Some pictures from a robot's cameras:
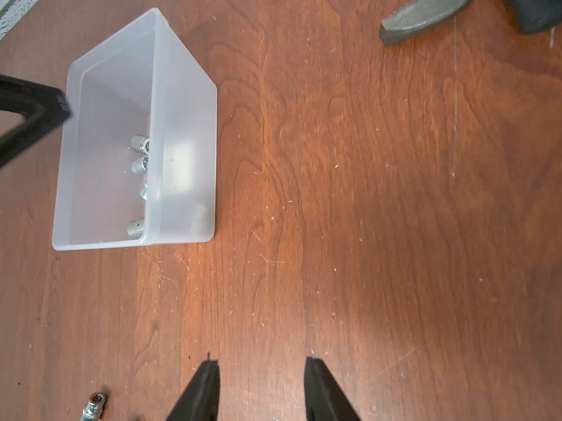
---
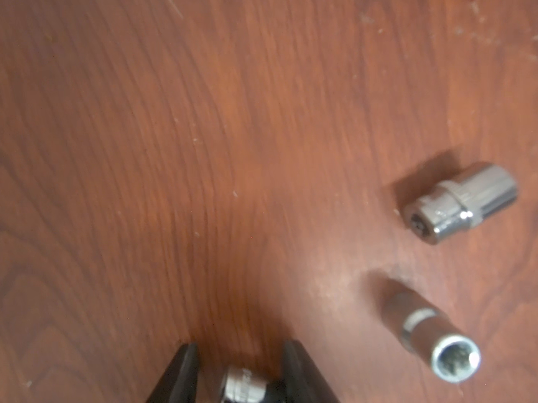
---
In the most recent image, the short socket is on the right.
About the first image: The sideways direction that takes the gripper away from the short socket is right.
